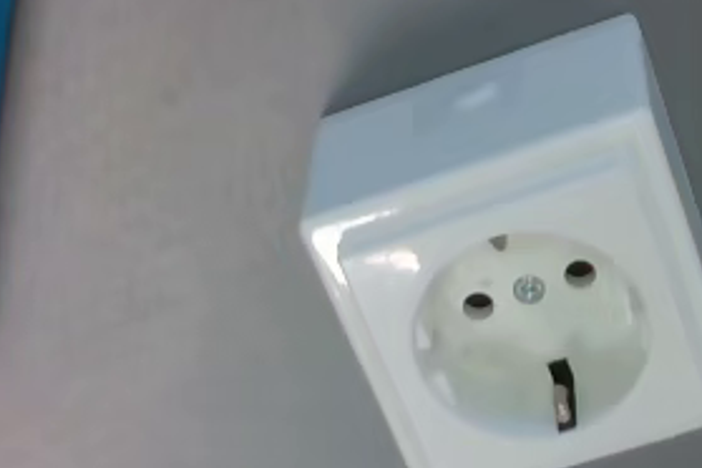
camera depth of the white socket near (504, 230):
24.4cm.
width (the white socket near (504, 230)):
6.1cm.
